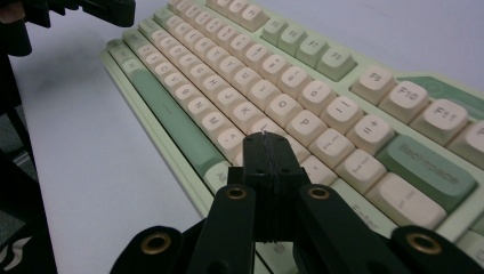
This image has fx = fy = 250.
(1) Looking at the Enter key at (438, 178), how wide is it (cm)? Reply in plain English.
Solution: The span of the Enter key at (438, 178) from edge to edge is 2 centimetres.
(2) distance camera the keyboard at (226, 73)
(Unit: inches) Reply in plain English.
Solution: Measured from the camera, the keyboard at (226, 73) is 7 inches away.
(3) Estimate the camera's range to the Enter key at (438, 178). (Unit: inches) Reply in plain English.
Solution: The camera sees the Enter key at (438, 178) at a depth of 4 inches.
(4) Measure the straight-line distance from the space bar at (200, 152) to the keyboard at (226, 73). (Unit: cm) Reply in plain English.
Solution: The keyboard at (226, 73) lies at a distance from the space bar at (200, 152) of about 6 centimetres.
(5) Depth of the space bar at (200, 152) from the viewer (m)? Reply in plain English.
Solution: From the viewpoint of this photo, the space bar at (200, 152) is 0.15 metres away.
